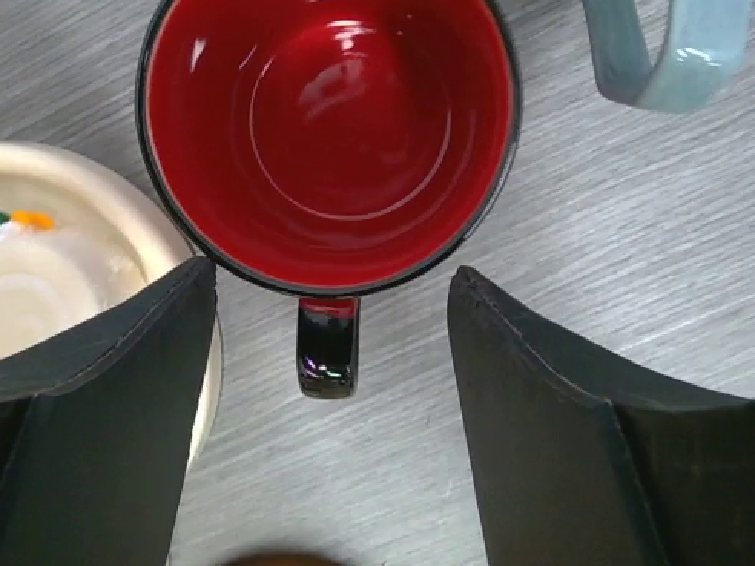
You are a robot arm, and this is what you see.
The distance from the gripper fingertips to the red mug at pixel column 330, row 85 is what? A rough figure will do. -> 3 in.
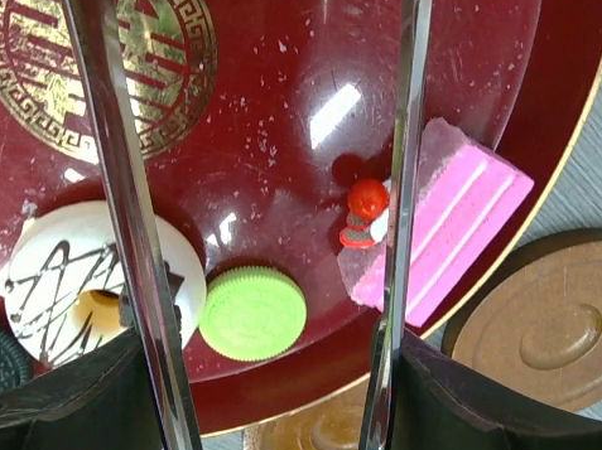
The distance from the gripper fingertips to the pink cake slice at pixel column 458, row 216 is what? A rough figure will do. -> 3 in.
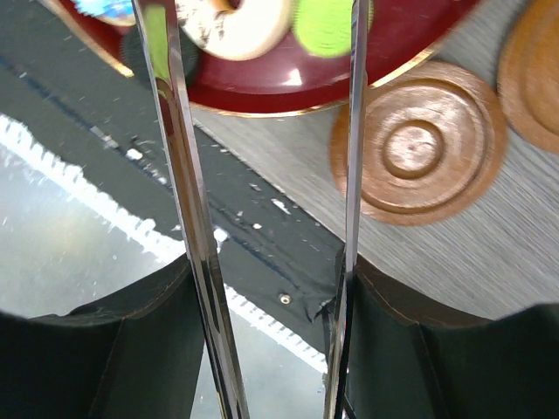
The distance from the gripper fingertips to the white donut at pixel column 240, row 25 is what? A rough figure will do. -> 5 in.
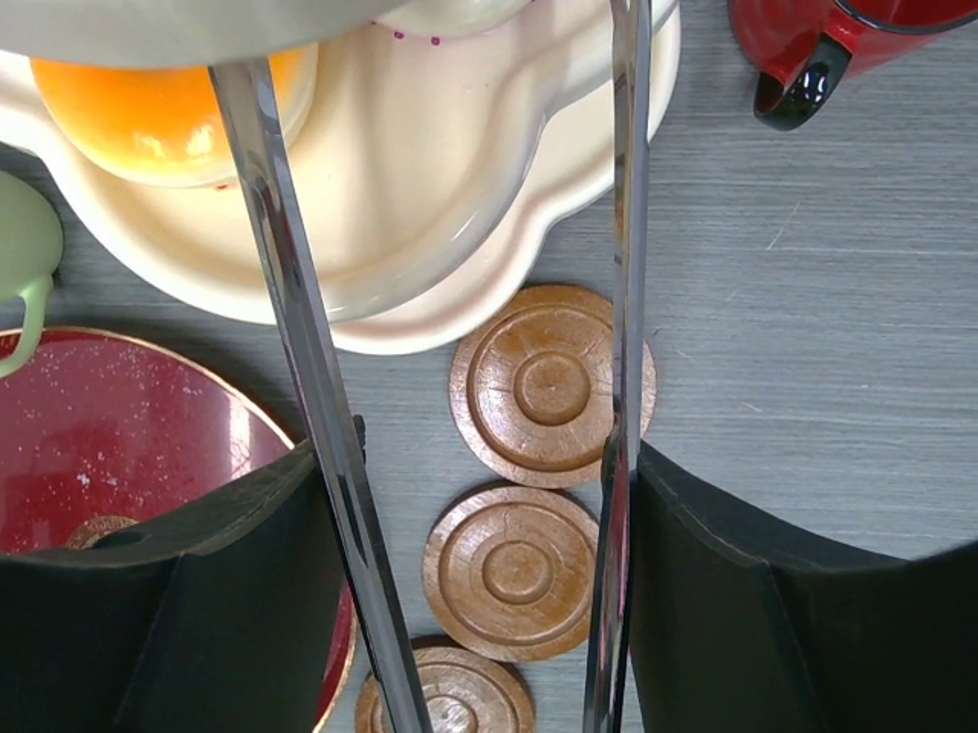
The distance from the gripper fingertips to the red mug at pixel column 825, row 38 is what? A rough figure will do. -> 8 in.
